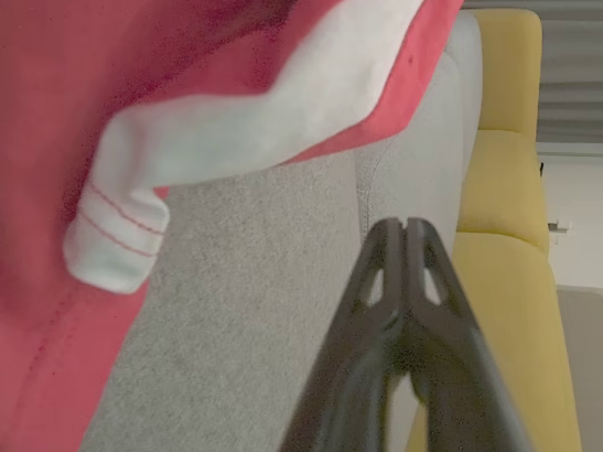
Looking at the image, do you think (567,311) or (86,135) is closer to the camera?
(86,135)

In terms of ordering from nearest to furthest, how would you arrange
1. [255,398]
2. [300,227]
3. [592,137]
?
[255,398] → [300,227] → [592,137]

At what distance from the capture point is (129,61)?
0.335 feet

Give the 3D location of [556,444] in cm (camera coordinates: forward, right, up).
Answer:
(94.9, 46.6, -40.7)

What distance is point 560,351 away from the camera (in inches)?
48.29

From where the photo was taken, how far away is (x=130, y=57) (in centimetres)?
10.2

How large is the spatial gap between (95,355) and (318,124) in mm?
76

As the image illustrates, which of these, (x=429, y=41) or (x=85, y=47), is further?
(x=429, y=41)

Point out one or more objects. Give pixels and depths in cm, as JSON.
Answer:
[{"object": "garment", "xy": [24, 46], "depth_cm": 8.6}]

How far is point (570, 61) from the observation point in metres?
3.159

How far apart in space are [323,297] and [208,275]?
0.131 m

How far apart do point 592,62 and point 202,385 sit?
3.619 m

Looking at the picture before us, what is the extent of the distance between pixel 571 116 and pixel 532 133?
85.2 cm

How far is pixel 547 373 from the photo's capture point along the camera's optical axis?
3.646 ft

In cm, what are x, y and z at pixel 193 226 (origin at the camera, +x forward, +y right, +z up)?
(20.3, -3.8, 0.0)

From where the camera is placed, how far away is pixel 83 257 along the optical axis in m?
0.117

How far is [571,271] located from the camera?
196.0 centimetres

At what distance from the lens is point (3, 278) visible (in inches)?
4.44
